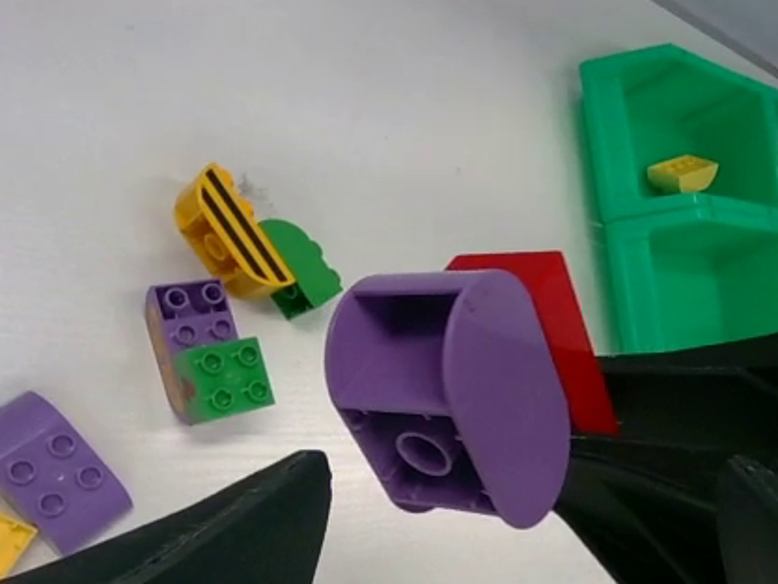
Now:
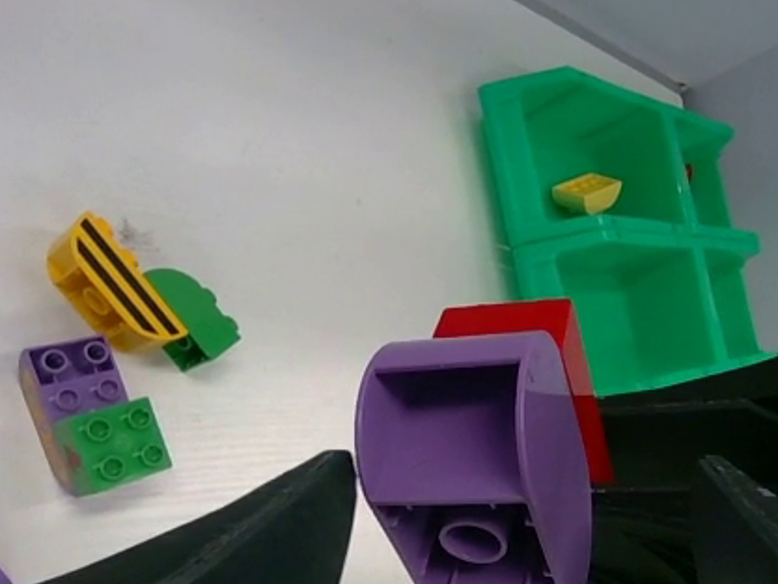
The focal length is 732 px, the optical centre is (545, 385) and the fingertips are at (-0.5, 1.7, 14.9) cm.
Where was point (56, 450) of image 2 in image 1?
[174, 382]
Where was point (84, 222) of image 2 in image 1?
[209, 172]
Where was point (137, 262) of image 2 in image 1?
[253, 212]
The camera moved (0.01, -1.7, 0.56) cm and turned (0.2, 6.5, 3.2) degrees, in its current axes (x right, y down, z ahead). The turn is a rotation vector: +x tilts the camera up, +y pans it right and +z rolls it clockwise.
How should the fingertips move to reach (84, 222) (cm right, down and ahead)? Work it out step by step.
In image 1: (209, 172)
Lens distortion: small
Corrected for the turn = (209, 172) rotated by (-0.2, -6.5, -3.2) degrees = (91, 184)
Parallax in y = 184 - 222 = -38 px
Pixels from centre = 184 - 385 = -201 px
Depth = (focal length × move down - pixels from centre × move ahead) / parallax = (732 × (-1.7) - (-201) × 0.56) / (-38) = (-1244.4 - (-112.56)) / (-38) = -1131.84 / (-38) = 29.8 cm
Right of the camera ≈ -19.1 cm
Down from the camera ≈ -6.7 cm
From the fingertips = (right, down, depth) - fingertips = (-19.1, -6.7, 29.8) - (-0.5, 1.7, 14.9) = (-18.6, -8.4, 14.9) cm
Between the fingers? no
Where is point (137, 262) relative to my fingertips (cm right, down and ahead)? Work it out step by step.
In image 1: (253, 212)
Lens distortion: small
Corrected for the turn = (253, 212) rotated by (-0.2, -6.5, -3.2) degrees = (142, 225)
Parallax in y = 225 - 262 = -37 px
Pixels from centre = 225 - 385 = -160 px
Depth = (focal length × move down - pixels from centre × move ahead) / parallax = (732 × (-1.7) - (-160) × 0.56) / (-37) = (-1244.4 - (-89.6)) / (-37) = -1154.8 / (-37) = 31.2 cm
Right of the camera ≈ -17.7 cm
Down from the camera ≈ -5.3 cm
From the fingertips = (right, down, depth) - fingertips = (-17.7, -5.3, 31.2) - (-0.5, 1.7, 14.9) = (-17.2, -7.0, 16.3) cm
Between the fingers? no
